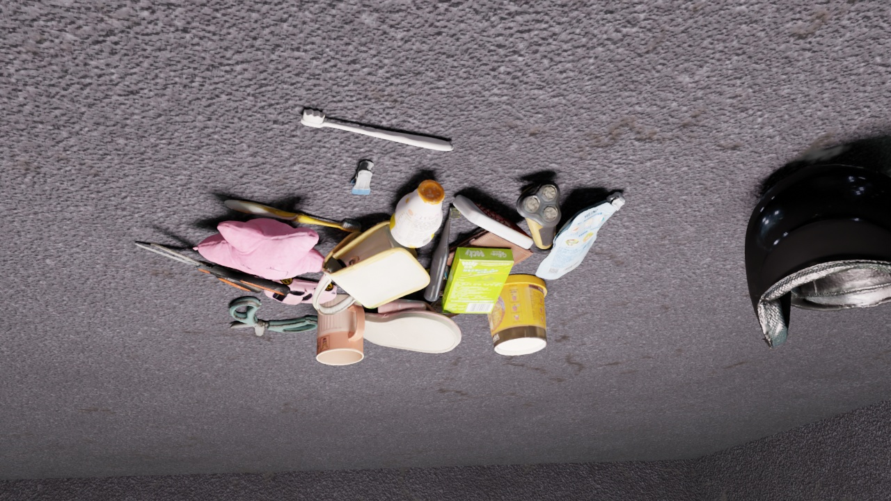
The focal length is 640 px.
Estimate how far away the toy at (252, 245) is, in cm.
88.9
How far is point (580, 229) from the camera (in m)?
0.925
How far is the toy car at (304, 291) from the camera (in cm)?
107.0
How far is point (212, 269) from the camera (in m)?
0.942
